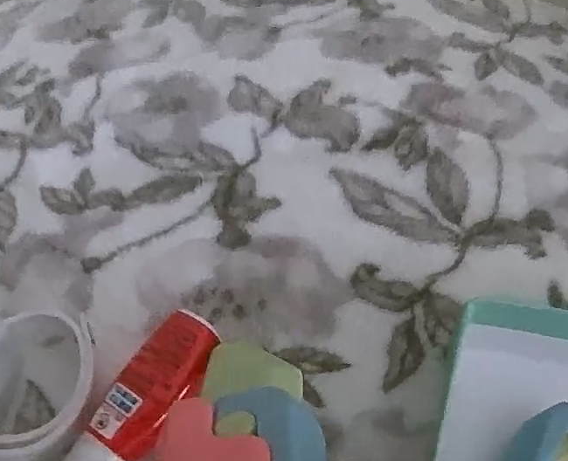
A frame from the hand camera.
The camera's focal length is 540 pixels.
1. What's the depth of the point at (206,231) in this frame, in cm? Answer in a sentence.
The distance between the lens and the point at (206,231) is 21.9 cm.
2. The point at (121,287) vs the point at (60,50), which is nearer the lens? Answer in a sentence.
Of the point at (60,50) and the point at (121,287), the one nearer the lens is the point at (121,287).
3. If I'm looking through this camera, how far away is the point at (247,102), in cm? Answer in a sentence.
The distance from the camera to the point at (247,102) is 26.9 cm.
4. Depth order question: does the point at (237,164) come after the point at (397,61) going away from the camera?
no
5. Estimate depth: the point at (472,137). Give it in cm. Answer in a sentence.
The camera sees the point at (472,137) at a depth of 24.1 cm.
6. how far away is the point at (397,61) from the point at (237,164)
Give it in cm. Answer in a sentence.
As the crow flies, the point at (237,164) to the point at (397,61) is 11.6 cm.
